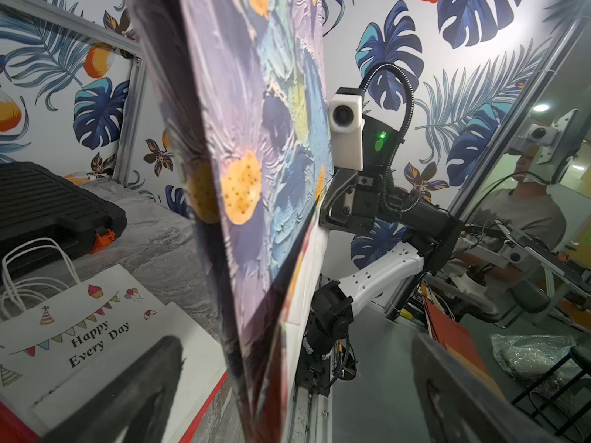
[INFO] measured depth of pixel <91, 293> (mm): 433
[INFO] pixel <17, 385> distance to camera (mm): 315
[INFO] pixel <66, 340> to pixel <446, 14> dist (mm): 983
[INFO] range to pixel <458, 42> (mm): 604
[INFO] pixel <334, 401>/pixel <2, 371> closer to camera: pixel <2, 371>
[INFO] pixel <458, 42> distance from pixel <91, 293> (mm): 951
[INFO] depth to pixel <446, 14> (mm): 591
